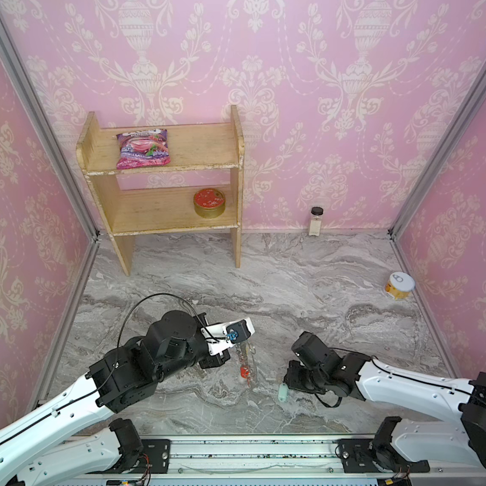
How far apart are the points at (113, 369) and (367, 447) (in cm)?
64.3
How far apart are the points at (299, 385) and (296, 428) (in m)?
0.124
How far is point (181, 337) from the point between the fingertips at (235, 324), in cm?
21.4
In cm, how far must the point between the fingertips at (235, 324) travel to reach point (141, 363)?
22.2
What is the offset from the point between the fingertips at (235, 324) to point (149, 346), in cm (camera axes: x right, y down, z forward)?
-13.7, -0.2, -18.3
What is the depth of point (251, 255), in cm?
116.3
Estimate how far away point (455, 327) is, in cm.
95.8
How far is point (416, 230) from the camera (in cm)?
115.1
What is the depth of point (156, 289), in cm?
106.3
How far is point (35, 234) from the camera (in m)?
0.916
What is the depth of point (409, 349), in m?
0.922
